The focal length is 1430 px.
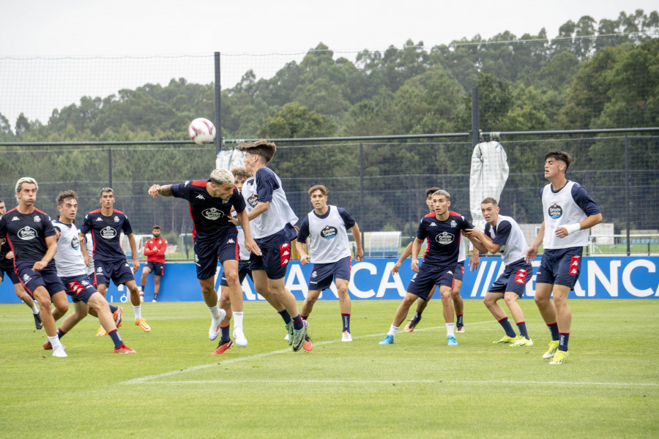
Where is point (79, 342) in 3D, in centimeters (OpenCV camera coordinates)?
(-374, 184, 2131)

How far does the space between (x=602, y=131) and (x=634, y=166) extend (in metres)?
3.81

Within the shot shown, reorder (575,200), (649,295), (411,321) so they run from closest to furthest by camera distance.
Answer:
(575,200)
(411,321)
(649,295)

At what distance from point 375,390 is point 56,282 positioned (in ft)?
23.5

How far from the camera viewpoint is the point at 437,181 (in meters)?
45.8

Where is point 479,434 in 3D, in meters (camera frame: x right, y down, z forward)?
(1.01, 1.44, 9.55)

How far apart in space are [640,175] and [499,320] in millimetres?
21740

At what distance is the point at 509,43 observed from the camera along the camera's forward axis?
41031 mm

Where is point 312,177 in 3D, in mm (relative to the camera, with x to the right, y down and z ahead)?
(-548, -1341, 45437)

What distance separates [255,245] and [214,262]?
3.81ft

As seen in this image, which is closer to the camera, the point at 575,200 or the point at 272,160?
the point at 575,200

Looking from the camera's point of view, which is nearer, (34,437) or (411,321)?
(34,437)

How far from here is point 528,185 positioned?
150ft

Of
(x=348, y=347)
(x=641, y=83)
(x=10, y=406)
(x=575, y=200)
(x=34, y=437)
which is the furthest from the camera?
(x=641, y=83)

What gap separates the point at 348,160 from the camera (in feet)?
153

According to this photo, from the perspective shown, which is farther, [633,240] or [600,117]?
[600,117]

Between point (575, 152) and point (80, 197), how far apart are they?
21.2 metres

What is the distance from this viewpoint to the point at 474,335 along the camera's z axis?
21.8m

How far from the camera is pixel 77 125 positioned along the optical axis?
77.9m

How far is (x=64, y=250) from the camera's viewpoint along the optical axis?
68.7ft

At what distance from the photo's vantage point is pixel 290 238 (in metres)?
17.9

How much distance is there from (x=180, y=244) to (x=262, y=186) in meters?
33.1

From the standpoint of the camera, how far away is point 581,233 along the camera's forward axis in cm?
1585
